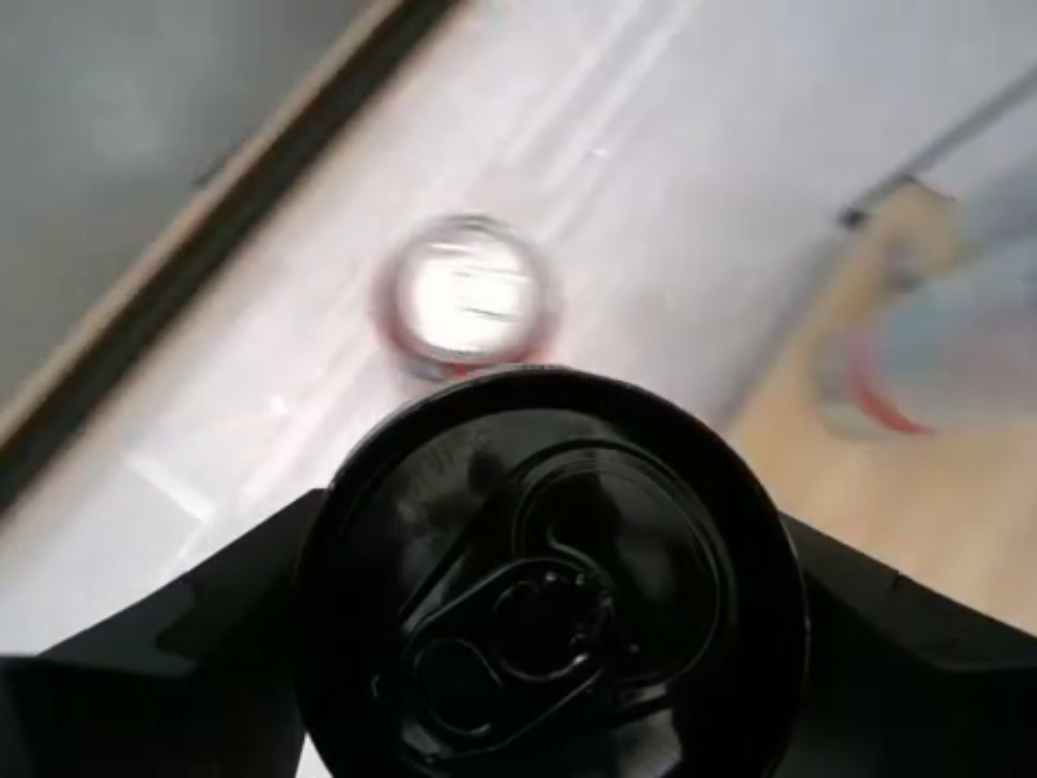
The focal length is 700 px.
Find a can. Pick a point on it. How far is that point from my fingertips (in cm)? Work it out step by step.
Where the fingertips would meet: pixel (503, 519), depth ≈ 11.0 cm
Can: pixel (463, 284), depth ≈ 24.1 cm
Forward = object depth - fingertip depth = 24.1 - 11.0 = 13.1 cm
Right of the fingertips ≈ -0.2 cm
Down from the fingertips ≈ -5.8 cm
Straight-line distance = sqrt(forward^2 + right^2 + down^2) = sqrt(13.1^2 + (-0.2)^2 + (-5.8)^2) = 14.3 cm
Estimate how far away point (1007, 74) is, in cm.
39.5
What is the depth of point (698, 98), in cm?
39.0
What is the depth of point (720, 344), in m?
0.366
